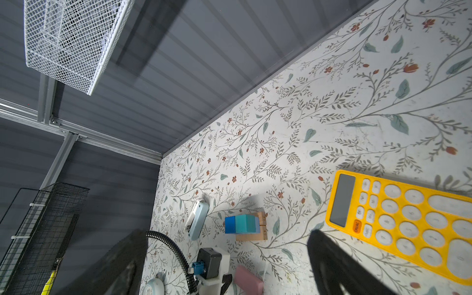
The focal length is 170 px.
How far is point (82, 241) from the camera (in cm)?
61.1
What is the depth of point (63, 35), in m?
0.354
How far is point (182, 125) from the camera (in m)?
0.720
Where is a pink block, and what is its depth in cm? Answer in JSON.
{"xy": [248, 282], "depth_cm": 32.3}
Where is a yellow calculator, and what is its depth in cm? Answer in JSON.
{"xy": [413, 220], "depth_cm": 20.2}
